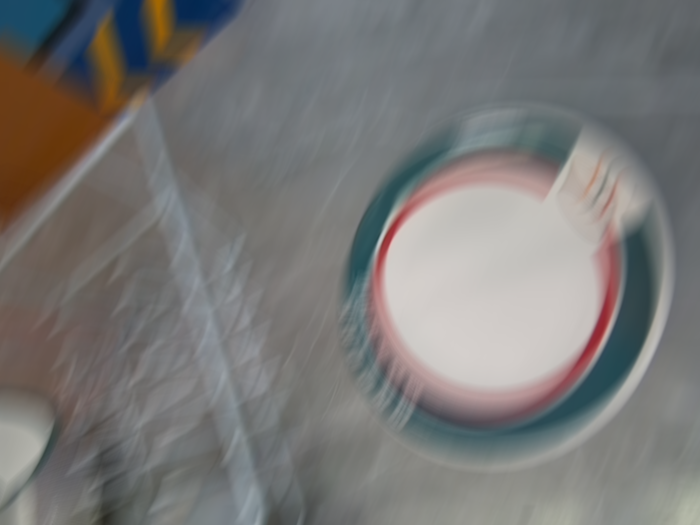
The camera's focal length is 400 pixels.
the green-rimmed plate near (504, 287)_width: 18 cm.
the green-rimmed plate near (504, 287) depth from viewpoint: 24 cm.
